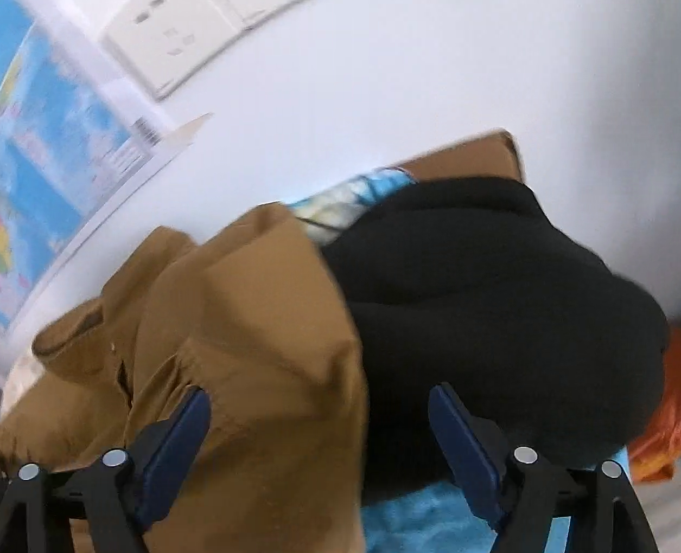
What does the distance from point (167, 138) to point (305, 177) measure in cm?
12.7

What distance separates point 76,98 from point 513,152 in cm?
37.6

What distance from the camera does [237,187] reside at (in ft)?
0.94

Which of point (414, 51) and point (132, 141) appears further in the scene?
point (132, 141)

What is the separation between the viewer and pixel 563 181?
258 mm

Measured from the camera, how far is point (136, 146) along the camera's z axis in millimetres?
250

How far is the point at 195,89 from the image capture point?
0.22 metres

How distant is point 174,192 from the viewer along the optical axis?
0.949 ft

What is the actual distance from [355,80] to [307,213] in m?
0.11

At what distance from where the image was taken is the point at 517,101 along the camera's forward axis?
8.48 inches

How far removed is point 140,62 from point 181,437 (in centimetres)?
27.4

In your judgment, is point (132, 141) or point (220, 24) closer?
point (220, 24)

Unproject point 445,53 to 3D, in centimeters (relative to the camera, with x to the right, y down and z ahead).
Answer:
(7.8, -16.4, 19.9)

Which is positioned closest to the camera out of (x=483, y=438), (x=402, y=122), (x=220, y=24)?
(x=483, y=438)

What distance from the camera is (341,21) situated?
0.614 feet

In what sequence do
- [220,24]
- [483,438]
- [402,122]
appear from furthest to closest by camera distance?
[402,122], [220,24], [483,438]

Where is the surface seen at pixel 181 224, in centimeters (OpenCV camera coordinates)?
(-16.1, -5.6, 31.6)

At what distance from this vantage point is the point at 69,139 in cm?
23.2

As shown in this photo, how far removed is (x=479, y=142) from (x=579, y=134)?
11.2cm

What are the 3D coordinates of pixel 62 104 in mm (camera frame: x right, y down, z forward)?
(-255, -172, 205)

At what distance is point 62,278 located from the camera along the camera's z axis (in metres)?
0.37

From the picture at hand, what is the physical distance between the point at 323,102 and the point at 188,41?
0.385 feet

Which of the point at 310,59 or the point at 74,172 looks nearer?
the point at 310,59
